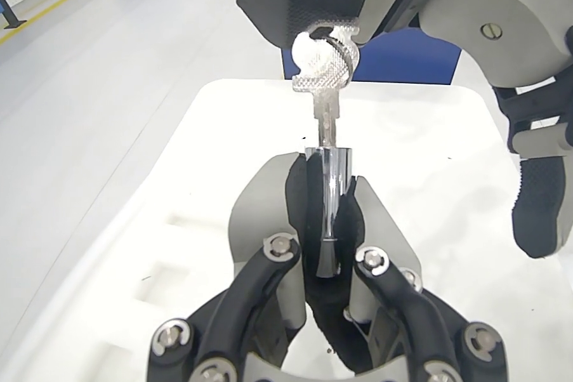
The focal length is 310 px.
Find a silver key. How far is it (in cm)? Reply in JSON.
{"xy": [327, 63], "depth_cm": 10.9}
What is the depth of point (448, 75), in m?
0.680
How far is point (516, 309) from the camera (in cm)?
34.4
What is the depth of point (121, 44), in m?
2.100
